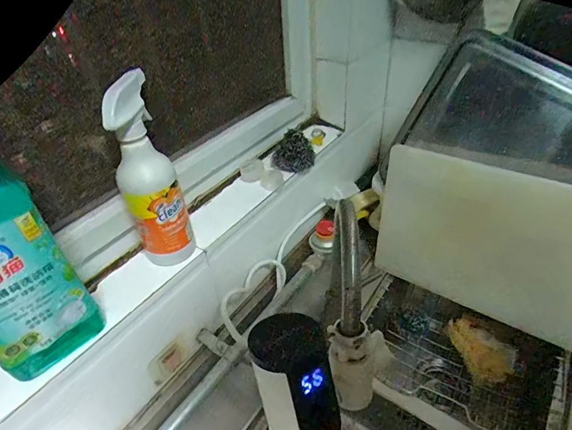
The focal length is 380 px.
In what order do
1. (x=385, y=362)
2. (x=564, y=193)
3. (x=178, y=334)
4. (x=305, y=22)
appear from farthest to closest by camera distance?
1. (x=385, y=362)
2. (x=305, y=22)
3. (x=178, y=334)
4. (x=564, y=193)

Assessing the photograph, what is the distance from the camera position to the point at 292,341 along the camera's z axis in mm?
316

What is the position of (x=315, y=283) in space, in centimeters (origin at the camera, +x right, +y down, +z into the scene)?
(5.3, 12.3, 67.2)

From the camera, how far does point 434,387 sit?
0.70 metres

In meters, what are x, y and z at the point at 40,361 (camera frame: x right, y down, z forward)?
(-0.253, 0.150, 0.386)

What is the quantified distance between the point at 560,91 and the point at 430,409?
477 mm

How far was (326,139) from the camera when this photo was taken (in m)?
0.72

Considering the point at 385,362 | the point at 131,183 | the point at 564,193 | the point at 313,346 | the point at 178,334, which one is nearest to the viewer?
the point at 313,346

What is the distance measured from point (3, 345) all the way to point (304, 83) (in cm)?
57.8

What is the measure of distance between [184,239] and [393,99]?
0.71 m

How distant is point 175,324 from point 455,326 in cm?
52.5

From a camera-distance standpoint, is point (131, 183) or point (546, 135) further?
point (546, 135)

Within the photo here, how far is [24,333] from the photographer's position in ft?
1.14

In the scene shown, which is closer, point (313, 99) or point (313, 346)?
point (313, 346)

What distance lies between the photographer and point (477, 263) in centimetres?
62.9

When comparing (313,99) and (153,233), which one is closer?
(153,233)

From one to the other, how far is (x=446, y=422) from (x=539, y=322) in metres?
0.23

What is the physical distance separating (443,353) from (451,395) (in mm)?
72

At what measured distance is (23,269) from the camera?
12.70 inches

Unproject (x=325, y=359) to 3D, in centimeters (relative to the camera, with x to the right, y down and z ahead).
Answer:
(3.2, 11.9, 30.9)

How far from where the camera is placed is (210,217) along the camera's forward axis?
651 mm

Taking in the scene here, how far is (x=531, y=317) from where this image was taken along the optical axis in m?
0.62

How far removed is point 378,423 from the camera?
1.834ft
